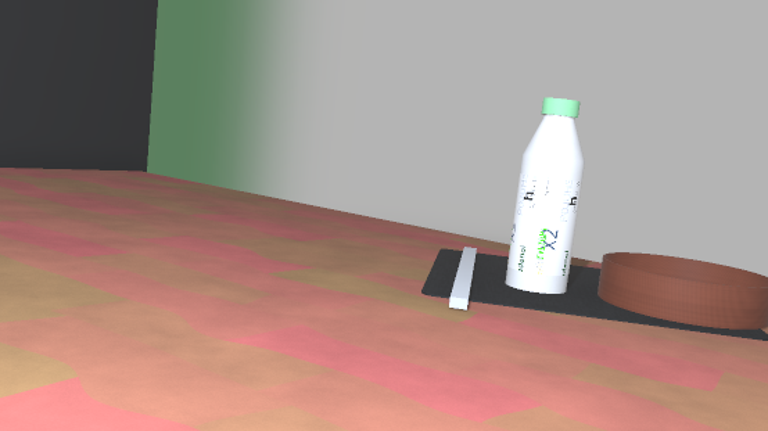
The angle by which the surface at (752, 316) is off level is 89°.
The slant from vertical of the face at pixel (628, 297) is 1°.
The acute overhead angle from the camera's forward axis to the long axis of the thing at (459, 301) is 7°.
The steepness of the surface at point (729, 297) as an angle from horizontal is 90°.
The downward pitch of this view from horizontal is 6°.
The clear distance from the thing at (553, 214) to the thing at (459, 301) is 0.029 metres.
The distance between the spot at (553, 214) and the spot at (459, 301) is 0.133 metres.
